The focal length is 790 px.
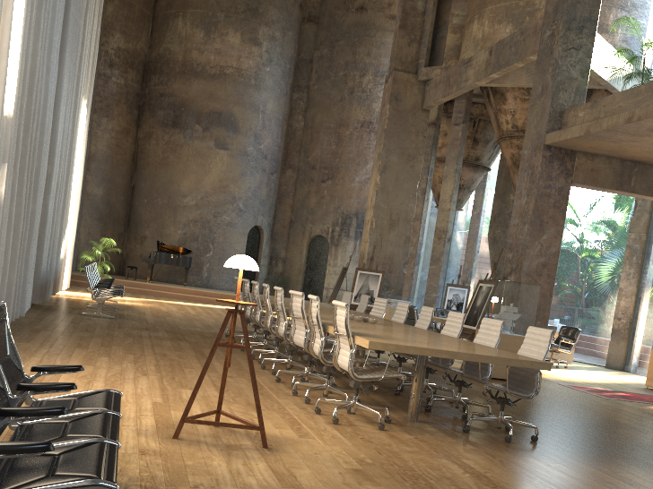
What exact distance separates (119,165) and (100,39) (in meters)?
3.85

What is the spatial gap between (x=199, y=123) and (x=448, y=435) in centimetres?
2013

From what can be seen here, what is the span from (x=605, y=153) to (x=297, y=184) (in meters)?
15.6

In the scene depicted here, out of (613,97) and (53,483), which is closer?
(53,483)

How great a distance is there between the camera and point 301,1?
2763 centimetres

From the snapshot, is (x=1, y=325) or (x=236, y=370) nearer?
(x=1, y=325)

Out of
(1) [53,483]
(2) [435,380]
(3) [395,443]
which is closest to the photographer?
(1) [53,483]

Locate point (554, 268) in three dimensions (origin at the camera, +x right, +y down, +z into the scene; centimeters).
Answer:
(381, 42, 1347)

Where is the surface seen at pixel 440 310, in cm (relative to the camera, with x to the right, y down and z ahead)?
(252, 147, 1753)

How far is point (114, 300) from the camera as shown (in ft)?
59.7

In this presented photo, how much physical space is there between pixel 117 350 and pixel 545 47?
8958 millimetres

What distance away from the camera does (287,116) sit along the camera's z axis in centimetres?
2765

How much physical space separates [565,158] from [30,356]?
9.32m

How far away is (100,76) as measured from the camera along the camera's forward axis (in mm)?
24900

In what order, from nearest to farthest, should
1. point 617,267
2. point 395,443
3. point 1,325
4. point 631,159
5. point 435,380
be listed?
1. point 1,325
2. point 395,443
3. point 435,380
4. point 631,159
5. point 617,267

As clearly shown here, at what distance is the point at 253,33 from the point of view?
84.9ft

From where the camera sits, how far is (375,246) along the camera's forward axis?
18574 mm

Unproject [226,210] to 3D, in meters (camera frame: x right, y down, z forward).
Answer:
(-3.23, -1.07, 25.59)

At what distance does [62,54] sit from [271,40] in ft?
44.4

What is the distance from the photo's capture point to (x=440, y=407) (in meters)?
8.35

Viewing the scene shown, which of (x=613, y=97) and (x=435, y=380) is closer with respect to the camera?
(x=435, y=380)

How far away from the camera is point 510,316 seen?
2848 cm

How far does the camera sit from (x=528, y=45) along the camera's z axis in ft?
49.9
